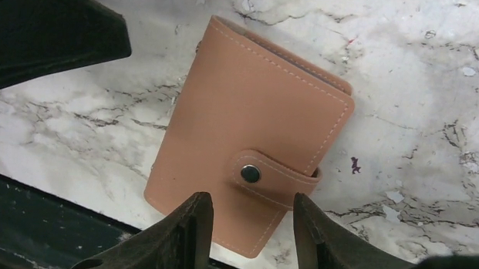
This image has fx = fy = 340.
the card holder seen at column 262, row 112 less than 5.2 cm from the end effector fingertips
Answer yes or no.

Yes

